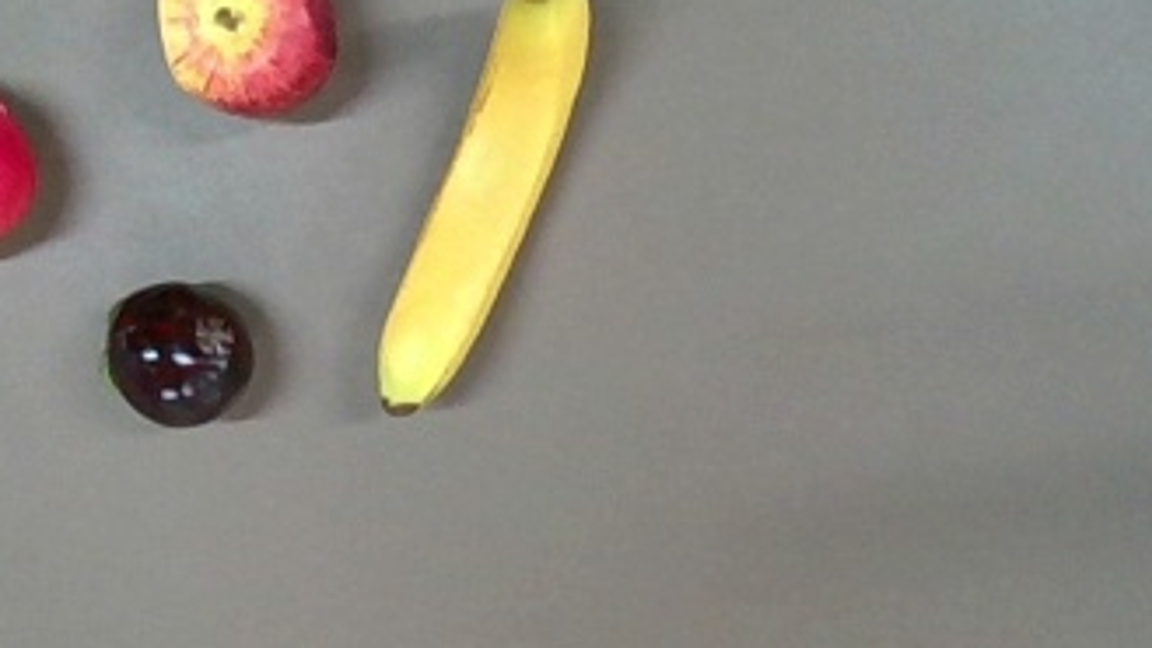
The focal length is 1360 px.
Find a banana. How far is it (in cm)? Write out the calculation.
Pixel: (491, 176)
Endpoints: (445, 170), (541, 204)
Span in the image = √((541 − 445)² + (204 − 170)²) = 102 px
Physical span ≈ 4.1 cm
Depth = focal length × physical span / span in the image = 1360 × 4.1 / 102 = 54.7 cm
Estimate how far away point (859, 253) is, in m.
0.58
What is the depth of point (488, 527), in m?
0.61
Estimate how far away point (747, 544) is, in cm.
60.5
